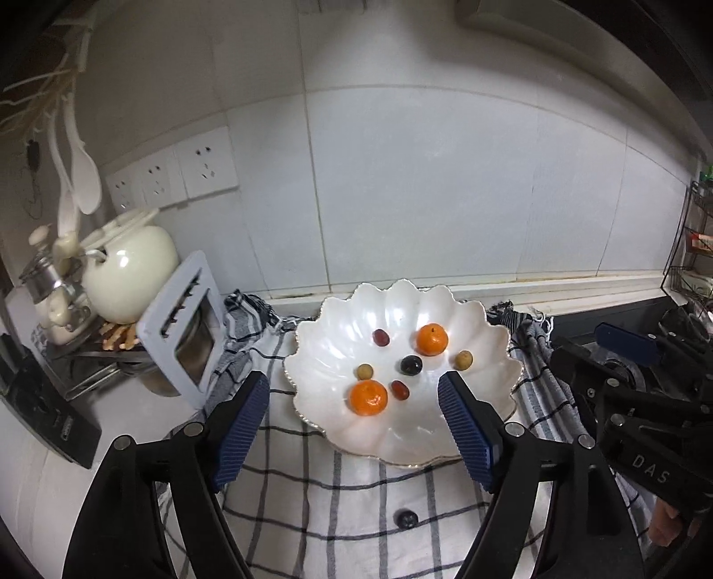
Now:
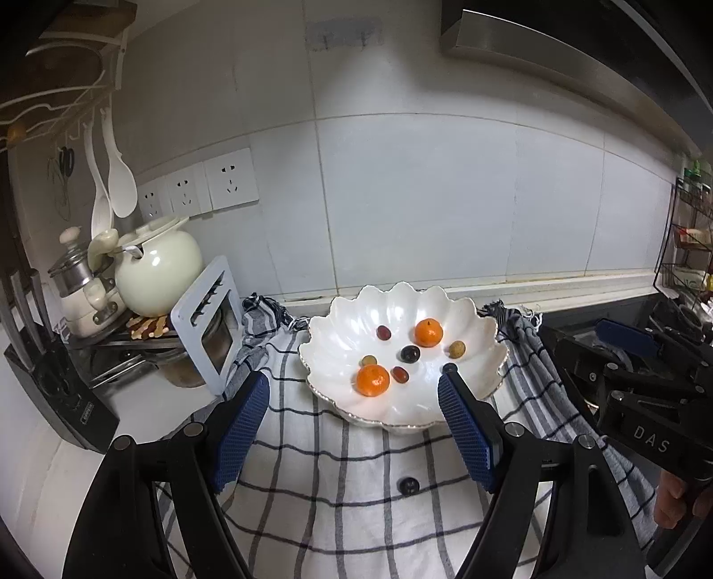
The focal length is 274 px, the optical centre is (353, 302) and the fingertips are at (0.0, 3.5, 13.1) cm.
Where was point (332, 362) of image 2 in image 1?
[323, 373]
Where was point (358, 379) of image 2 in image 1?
[352, 397]
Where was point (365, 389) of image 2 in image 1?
[360, 410]
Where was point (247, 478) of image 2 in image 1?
[232, 505]
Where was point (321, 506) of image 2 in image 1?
[311, 539]
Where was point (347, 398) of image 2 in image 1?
[339, 419]
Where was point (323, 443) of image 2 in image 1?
[313, 469]
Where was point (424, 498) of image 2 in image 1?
[423, 532]
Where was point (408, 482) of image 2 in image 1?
[406, 516]
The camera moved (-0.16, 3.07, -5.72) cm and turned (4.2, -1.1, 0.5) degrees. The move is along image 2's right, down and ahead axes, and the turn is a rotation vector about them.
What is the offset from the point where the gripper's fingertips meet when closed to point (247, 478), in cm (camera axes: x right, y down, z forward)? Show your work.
In image 1: (232, 505)
Lens distortion: too large to triangulate
Depth: about 26.6 cm
Right of the camera: about -13.0 cm
Down from the camera: about 21.5 cm
From the fingertips = (right, down, depth) - fingertips = (-13.0, 21.5, 26.6) - (0.0, 3.5, 13.1) = (-13.0, 18.0, 13.5) cm
Between the fingers? no
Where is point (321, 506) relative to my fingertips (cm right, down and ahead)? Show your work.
In image 1: (311, 539)
Lens distortion: too large to triangulate
Depth: about 23.6 cm
Right of the camera: about -3.5 cm
Down from the camera: about 22.1 cm
From the fingertips = (right, down, depth) - fingertips = (-3.5, 22.1, 23.6) - (0.0, 3.5, 13.1) = (-3.5, 18.6, 10.5) cm
Between the fingers? no
